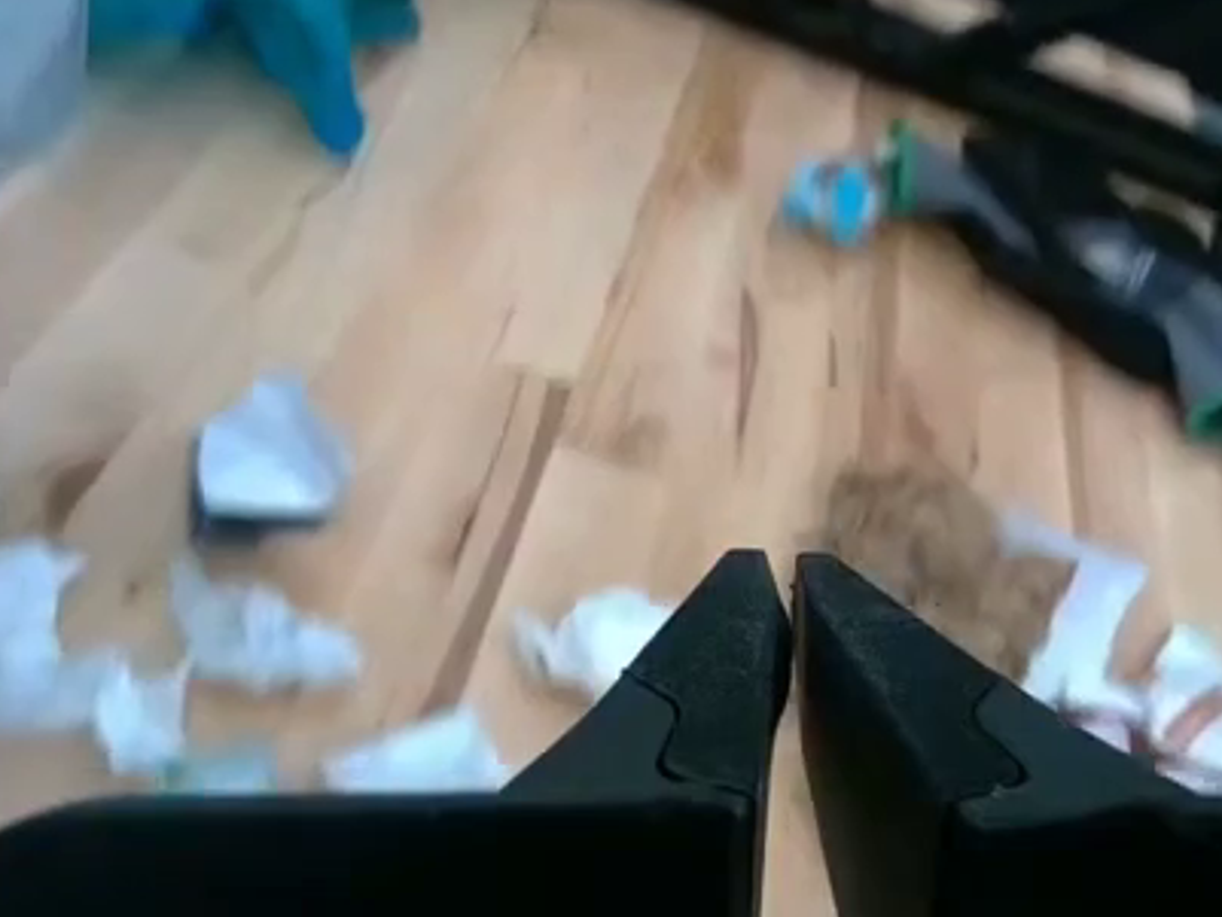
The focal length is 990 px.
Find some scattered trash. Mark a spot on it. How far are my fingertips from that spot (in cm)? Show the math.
Where the fingertips would meet: at (792, 607), depth ≈ 11.0 cm
Scattered trash: at (260, 647), depth ≈ 27.3 cm
Forward = object depth - fingertip depth = 27.3 - 11.0 = 16.3 cm
Right of the fingertips ≈ -13.2 cm
Down from the fingertips ≈ 4.0 cm
Distance = √(forward² + right² + down²) = √(16.3² + (-13.2)² + 4.0²) = 21.4 cm
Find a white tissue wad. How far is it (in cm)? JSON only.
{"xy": [275, 467], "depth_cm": 30.7}
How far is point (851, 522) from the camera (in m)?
0.383
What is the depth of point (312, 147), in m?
0.437
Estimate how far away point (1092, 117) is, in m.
0.666
